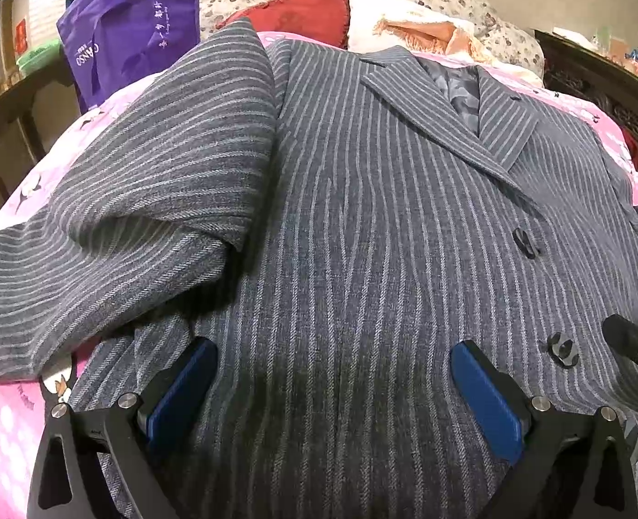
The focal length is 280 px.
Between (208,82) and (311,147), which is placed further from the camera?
(311,147)

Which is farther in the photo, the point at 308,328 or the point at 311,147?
the point at 311,147

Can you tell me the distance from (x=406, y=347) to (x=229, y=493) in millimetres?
87

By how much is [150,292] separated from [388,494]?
0.359 ft

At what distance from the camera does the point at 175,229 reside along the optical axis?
3.80 inches

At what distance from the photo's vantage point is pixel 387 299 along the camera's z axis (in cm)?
11.7

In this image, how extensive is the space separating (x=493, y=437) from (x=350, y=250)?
0.10m

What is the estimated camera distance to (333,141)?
0.19 m

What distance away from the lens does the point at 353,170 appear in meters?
0.17

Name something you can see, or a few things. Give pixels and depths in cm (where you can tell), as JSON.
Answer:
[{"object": "grey pinstriped suit jacket", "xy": [361, 186], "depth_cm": 16.3}, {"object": "pink penguin bedsheet", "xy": [6, 407]}, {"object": "purple bag", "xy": [125, 34]}]

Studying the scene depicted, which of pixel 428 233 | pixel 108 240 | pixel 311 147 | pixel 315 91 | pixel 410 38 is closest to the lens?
pixel 108 240

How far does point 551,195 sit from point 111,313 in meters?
0.30

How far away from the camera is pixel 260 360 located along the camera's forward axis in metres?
0.10

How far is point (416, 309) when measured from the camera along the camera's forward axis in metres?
0.11

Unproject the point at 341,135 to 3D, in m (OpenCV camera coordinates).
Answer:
(0.016, -0.091, 0.193)

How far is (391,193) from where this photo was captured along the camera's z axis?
16.0cm

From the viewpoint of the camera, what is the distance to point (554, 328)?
0.328 feet

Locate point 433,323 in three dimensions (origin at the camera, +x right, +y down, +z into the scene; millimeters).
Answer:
(47, 26, 109)
